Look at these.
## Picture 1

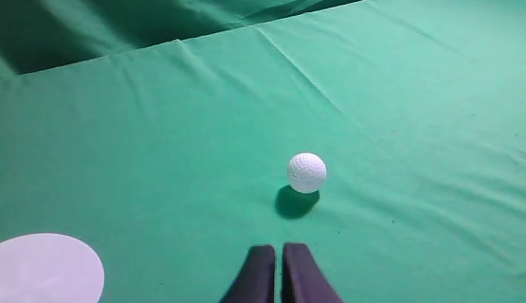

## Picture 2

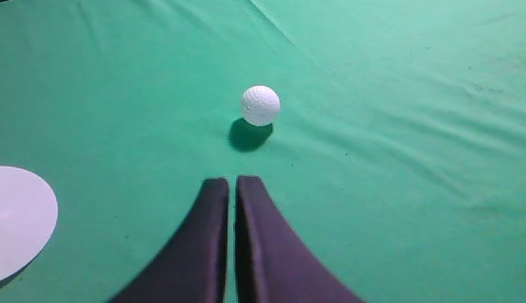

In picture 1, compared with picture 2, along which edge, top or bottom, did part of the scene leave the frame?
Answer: bottom
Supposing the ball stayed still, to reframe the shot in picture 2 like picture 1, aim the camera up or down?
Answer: up
